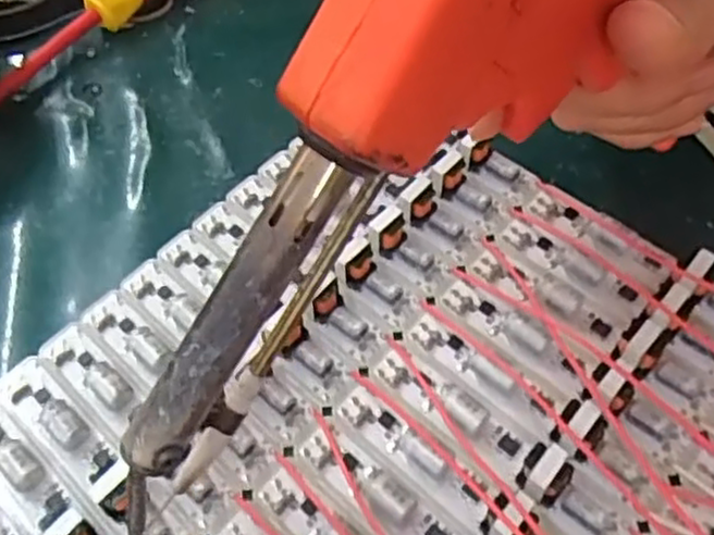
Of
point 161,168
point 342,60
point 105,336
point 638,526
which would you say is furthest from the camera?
point 161,168

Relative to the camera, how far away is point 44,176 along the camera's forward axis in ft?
0.88

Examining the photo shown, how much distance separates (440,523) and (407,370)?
0.04m

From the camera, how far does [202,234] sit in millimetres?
250

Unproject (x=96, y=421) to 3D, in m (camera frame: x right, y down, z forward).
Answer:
(-0.072, 0.042, 0.216)

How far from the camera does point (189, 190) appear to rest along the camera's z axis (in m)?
0.27

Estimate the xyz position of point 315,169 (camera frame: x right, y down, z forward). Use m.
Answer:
(-0.009, -0.020, 0.152)

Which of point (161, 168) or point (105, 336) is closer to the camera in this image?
point (105, 336)

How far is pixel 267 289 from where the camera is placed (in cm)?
16.0

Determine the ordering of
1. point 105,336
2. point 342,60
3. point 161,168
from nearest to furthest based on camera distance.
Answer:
point 342,60
point 105,336
point 161,168

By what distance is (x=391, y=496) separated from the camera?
0.656 feet

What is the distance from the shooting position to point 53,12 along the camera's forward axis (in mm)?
312

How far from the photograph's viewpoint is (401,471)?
0.693ft

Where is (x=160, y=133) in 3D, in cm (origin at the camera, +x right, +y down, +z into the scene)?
(-7.3, -5.0, 27.9)

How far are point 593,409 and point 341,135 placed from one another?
107 millimetres

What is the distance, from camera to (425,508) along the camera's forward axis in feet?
0.68

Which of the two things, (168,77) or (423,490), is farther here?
(168,77)

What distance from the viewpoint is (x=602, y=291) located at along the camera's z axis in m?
0.24

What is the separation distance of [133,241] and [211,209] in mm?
28

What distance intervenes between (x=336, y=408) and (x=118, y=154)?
0.12 m

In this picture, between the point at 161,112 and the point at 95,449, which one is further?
the point at 161,112

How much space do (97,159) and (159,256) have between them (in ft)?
0.17
